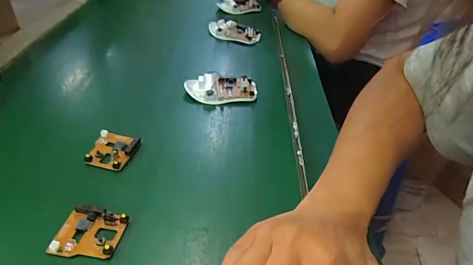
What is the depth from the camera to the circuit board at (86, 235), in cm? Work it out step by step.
Opposite edges: (46, 252), (128, 216)
True size across the line of sight ≈ 7.4 cm
Size in pixels = √((128 - 46)² + (252 - 216)²) = 90 px
Focal length ≈ 340 px
Distance = focal length × true size / size in pixels = 340 × 7.4 / 90 = 28.0 cm
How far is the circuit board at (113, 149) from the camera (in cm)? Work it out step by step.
Opposite edges: (84, 162), (140, 139)
True size across the line of sight ≈ 6.4 cm
Size in pixels = √((140 - 84)² + (162 - 139)²) = 61 px
Distance = focal length × true size / size in pixels = 340 × 6.4 / 61 = 35.7 cm
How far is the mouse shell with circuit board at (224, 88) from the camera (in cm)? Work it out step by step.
Opposite edges: (184, 88), (256, 88)
True size across the line of sight ≈ 9.9 cm
Size in pixels = 256 - 184 = 72 px
Distance = focal length × true size / size in pixels = 340 × 9.9 / 72 = 46.8 cm
